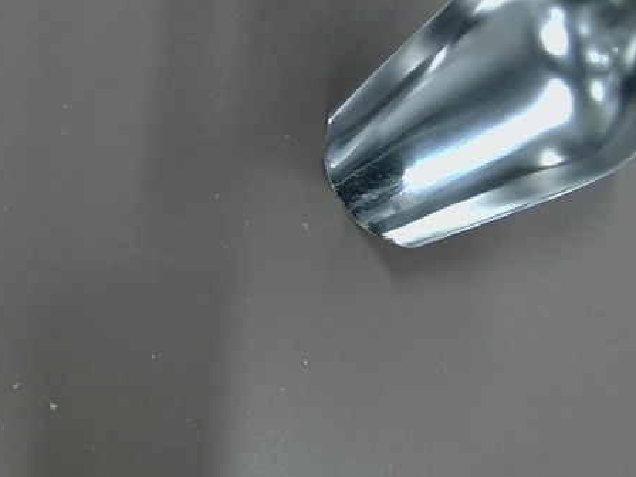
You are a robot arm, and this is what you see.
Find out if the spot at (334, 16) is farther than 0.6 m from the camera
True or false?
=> false
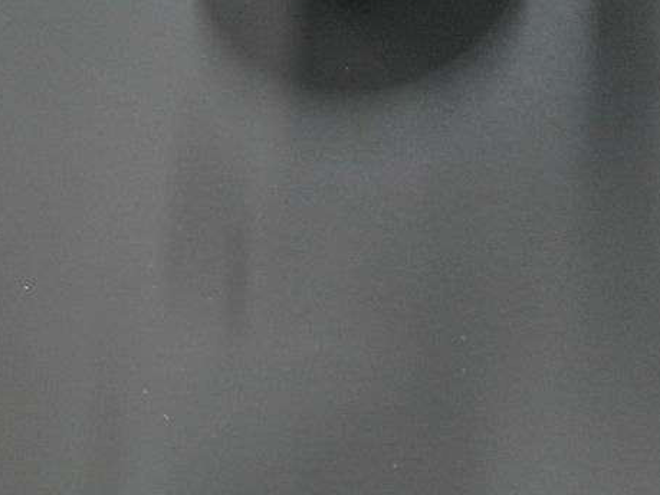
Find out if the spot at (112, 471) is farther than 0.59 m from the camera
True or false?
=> false
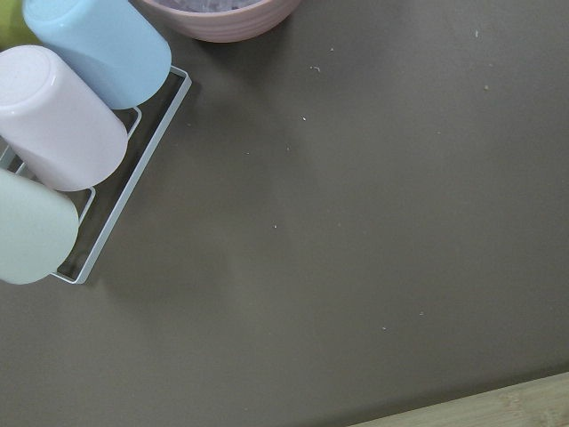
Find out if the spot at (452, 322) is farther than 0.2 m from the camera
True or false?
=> true
